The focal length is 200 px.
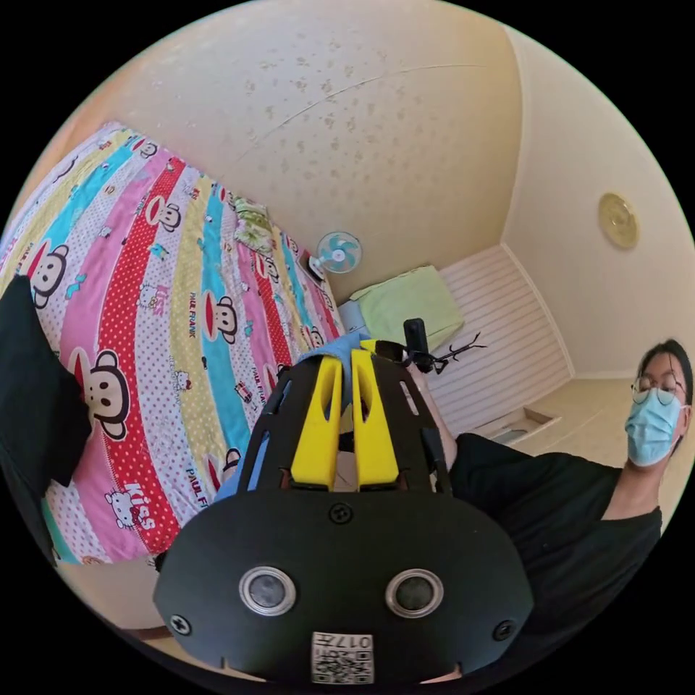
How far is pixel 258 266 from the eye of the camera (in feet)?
3.678

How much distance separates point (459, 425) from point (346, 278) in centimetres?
260.3

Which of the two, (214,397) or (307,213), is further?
(307,213)

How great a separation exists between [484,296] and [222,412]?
3.359 metres

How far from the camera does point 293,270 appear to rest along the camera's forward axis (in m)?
1.527

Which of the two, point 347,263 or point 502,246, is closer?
point 347,263

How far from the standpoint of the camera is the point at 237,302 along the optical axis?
0.859 metres

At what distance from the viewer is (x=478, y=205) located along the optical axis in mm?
1742

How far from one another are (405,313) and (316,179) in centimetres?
193.5

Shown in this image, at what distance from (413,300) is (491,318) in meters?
1.239

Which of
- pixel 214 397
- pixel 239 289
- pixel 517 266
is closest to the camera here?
pixel 214 397

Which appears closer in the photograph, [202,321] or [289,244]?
[202,321]

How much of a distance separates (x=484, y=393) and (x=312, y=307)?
8.605 ft

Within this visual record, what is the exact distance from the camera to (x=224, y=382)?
652mm

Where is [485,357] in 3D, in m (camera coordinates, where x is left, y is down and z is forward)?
(-1.954, 0.049, 2.565)

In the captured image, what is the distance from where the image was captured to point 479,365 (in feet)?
8.485

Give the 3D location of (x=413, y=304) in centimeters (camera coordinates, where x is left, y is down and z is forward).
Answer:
(-86.3, -68.5, 266.6)

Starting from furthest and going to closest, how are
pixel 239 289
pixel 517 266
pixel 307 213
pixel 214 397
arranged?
pixel 517 266
pixel 307 213
pixel 239 289
pixel 214 397

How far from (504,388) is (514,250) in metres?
2.104

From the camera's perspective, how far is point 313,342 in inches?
53.47

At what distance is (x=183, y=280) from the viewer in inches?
23.69

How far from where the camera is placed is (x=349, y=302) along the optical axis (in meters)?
2.936

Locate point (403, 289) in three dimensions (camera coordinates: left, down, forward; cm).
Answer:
(-75.7, -92.0, 273.4)
